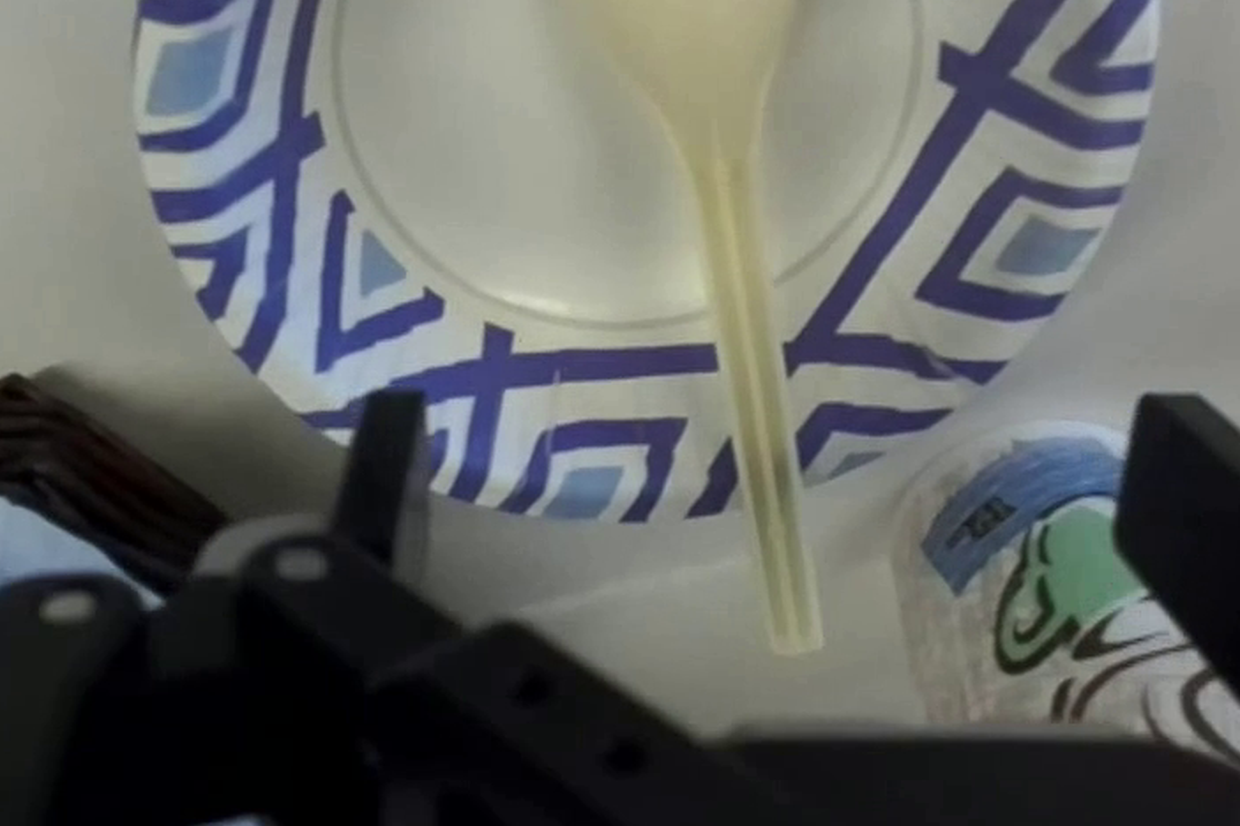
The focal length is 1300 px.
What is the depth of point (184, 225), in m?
0.20
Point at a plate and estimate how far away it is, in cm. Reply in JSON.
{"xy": [421, 205], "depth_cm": 23.4}
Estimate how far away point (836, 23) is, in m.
0.22
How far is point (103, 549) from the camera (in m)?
0.23
